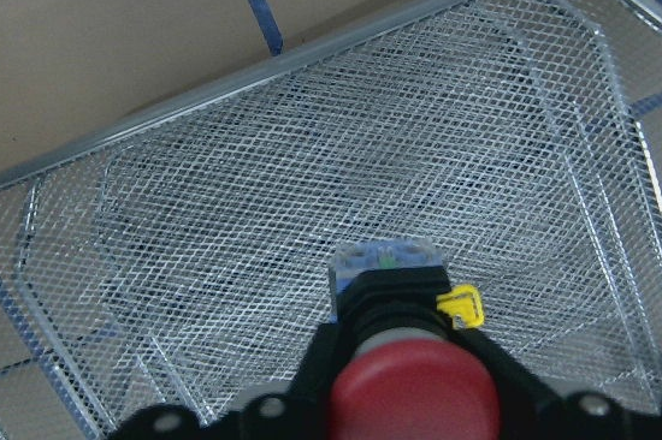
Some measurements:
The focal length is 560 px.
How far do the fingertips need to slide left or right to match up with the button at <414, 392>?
1 mm right
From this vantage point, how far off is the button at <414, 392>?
Around 124 mm
